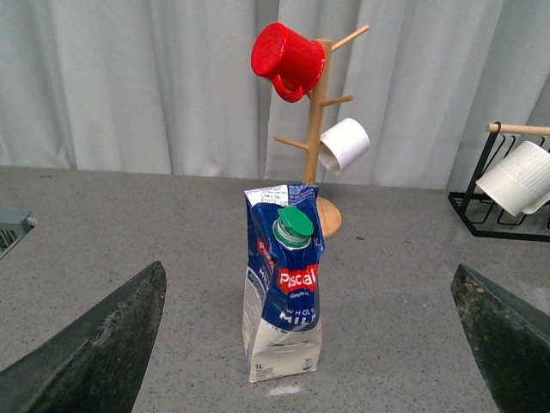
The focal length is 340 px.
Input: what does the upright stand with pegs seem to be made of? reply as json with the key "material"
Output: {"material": "wood"}
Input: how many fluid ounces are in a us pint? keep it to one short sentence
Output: there are 16 us fluid ounces in a us pint.
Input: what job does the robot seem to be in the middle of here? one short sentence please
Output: it looks like it's sorting out kitchen things, maybe moving mugs between the stand and the rack, but it isn't holding anything yet.
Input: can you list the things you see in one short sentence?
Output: there's a milk carton, a wooden mug tree with a red mug and a white mug, a black rack with a white mug or cup, a greenish-grey object at the left edge, and a pale curtain behind.
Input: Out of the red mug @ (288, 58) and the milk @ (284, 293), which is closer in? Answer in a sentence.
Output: That would be the milk.
